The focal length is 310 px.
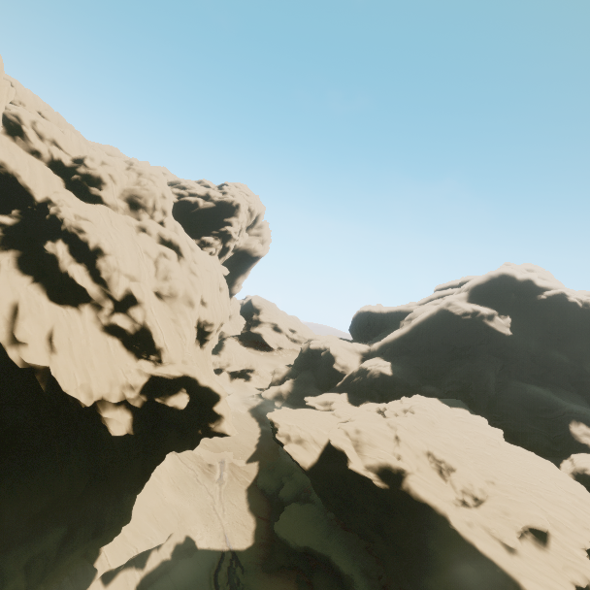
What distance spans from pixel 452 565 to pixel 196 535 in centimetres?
3029

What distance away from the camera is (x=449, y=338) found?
61732 mm

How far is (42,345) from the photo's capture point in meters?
24.5

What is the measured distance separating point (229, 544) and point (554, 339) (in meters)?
68.7

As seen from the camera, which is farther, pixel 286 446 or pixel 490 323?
pixel 490 323

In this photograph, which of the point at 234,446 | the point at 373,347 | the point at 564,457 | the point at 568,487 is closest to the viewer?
the point at 568,487

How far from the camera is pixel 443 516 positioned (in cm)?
2882

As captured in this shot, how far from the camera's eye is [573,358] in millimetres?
58782

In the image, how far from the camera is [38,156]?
36984 mm

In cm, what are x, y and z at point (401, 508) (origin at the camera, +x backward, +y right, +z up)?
(-3055, 1047, -2095)

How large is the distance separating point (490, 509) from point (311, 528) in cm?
2129

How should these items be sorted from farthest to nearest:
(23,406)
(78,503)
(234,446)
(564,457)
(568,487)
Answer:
(234,446) → (564,457) → (568,487) → (78,503) → (23,406)

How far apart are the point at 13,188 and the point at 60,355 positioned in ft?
66.4

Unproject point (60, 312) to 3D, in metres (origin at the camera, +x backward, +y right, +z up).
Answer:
(-27.15, -20.47, -1.56)

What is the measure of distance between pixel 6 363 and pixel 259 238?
53.1 m

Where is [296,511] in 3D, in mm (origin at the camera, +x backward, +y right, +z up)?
(-41663, 222, -29084)

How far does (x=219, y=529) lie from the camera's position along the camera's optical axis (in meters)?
42.4

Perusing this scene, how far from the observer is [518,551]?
26.5 metres

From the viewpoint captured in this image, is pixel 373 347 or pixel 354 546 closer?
pixel 354 546

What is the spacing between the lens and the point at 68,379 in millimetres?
23794

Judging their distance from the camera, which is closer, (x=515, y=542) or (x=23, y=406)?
(x=23, y=406)

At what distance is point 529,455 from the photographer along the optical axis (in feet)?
130

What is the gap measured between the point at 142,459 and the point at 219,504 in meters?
24.4
